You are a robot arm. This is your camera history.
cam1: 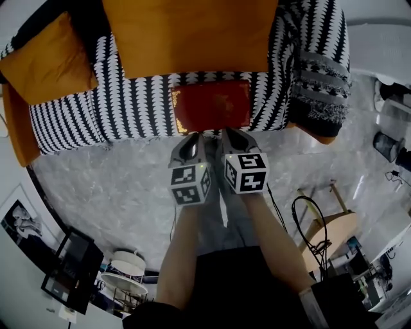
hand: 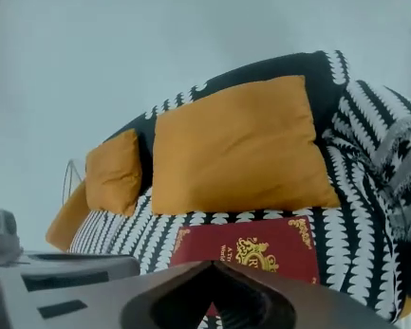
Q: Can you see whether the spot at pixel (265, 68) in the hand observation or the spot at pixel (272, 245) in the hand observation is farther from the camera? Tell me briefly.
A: Farther: the spot at pixel (265, 68) in the hand observation
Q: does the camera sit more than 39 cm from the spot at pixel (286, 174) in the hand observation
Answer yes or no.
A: No
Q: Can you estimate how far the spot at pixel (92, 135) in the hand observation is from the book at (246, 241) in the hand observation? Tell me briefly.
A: Somewhere around 107.3 cm.
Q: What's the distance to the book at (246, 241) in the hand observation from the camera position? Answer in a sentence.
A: That's 22.1 cm.
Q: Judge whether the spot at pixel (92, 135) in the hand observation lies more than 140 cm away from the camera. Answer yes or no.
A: No
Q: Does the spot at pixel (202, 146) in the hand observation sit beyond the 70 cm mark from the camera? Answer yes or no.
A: No
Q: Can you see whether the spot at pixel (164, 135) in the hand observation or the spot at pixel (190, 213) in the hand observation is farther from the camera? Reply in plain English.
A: The spot at pixel (164, 135) in the hand observation, by depth.
